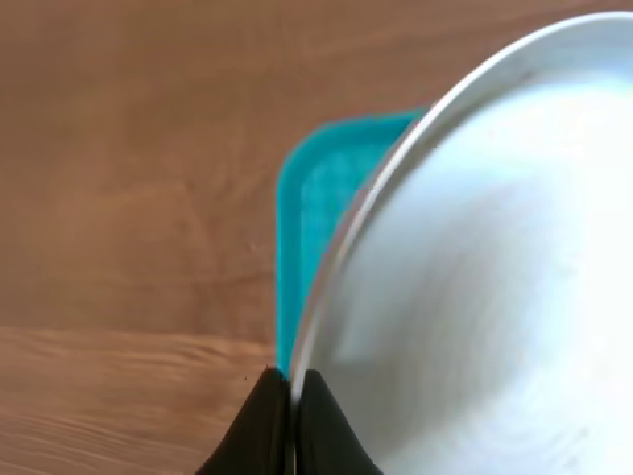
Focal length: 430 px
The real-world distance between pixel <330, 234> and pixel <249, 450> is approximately 24.1 centimetres.
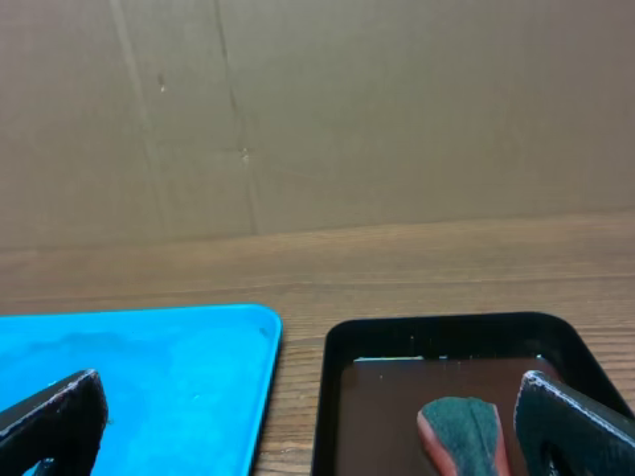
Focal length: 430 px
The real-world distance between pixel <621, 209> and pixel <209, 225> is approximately 59.1 centimetres.
